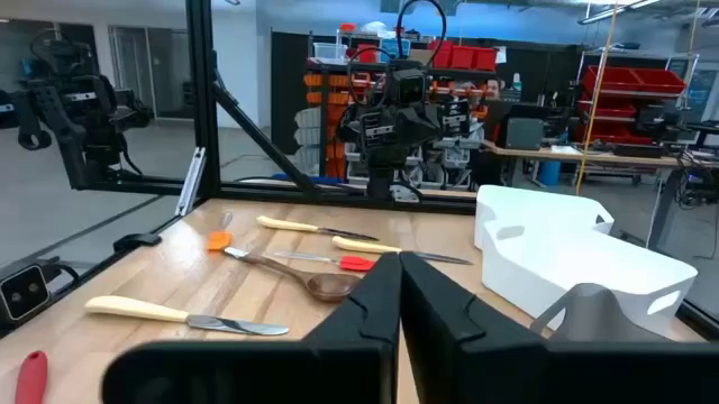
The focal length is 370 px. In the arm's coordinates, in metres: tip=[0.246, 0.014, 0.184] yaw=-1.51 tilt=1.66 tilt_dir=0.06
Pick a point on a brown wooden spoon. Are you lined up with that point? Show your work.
Brown wooden spoon: at (330, 286)
Going straight down, the gripper lands: below the image
Error right in the image ≈ -0.038 m
Error up in the image ≈ 0.290 m
Image right, in the arm's axes = (cos(yaw), sin(yaw)) = (cos(-1.51), sin(-1.51)) = (0.061, -0.998)
Image up, in the arm's axes = (-sin(yaw), cos(yaw)) = (0.998, 0.061)
Move = error right × image right + error up × image up = -0.038 × (0.061, -0.998) + 0.290 × (0.998, 0.061) = (0.287, 0.056) m
New position = tip + move = (0.246, 0.014) + (0.287, 0.056) = (0.533, 0.070) m
Length of the move = √(0.287² + 0.056²) = 0.292 m
Lined up (within 0.02 m)? 0.292 ≥ 0.02, so no
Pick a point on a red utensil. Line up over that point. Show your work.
Red utensil: at (34, 368)
Going straight down, the gripper lands: below the image
Error right in the image ≈ -0.268 m
Error up in the image ≈ 0.148 m
Image right, in the arm's axes = (cos(yaw), sin(yaw)) = (cos(-1.51), sin(-1.51)) = (0.061, -0.998)
Image up, in the arm's axes = (-sin(yaw), cos(yaw)) = (0.998, 0.061)
Move = error right × image right + error up × image up = -0.268 × (0.061, -0.998) + 0.148 × (0.998, 0.061) = (0.131, 0.276) m
New position = tip + move = (0.246, 0.014) + (0.131, 0.276) = (0.377, 0.290) m
Length of the move = √(0.131² + 0.276²) = 0.306 m
Lined up to begin with (within 0.02 m)? 0.306 ≥ 0.02, so no
